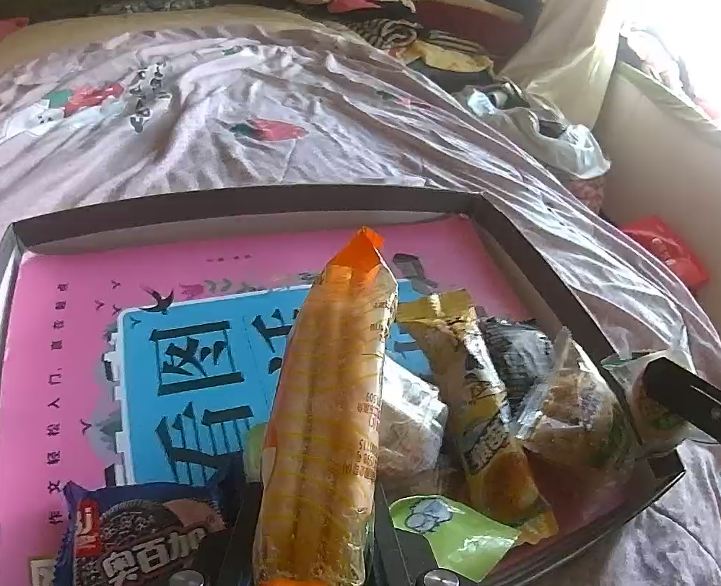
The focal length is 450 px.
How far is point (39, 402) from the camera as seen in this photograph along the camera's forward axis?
5.82 inches

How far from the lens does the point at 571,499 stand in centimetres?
15.2

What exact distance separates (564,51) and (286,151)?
60.09 inches

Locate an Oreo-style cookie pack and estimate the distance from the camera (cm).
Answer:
(140, 544), 10.2 cm

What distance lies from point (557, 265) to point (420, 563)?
287mm

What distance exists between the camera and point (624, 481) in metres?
0.160

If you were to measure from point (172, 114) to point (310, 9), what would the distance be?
138.8 centimetres

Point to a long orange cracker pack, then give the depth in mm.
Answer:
[320,436], 90 mm

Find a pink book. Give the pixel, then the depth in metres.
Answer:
[75,349], 0.172 metres

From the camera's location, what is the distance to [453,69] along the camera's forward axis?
1.477 metres

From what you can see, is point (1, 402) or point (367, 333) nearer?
point (367, 333)

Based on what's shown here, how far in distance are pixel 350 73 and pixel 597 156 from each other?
38.23 inches

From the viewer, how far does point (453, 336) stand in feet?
0.620

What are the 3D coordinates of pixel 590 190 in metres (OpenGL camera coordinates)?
(0.748, 0.366, -1.301)

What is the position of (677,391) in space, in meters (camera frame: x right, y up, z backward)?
(0.135, -0.033, -0.151)

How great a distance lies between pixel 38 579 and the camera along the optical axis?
3.84 inches

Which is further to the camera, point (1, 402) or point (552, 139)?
point (552, 139)

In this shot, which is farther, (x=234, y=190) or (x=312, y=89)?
(x=312, y=89)

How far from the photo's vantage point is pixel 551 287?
25.8 cm

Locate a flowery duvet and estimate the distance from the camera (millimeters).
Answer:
(255,104), 464 millimeters

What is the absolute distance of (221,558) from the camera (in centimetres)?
7.4
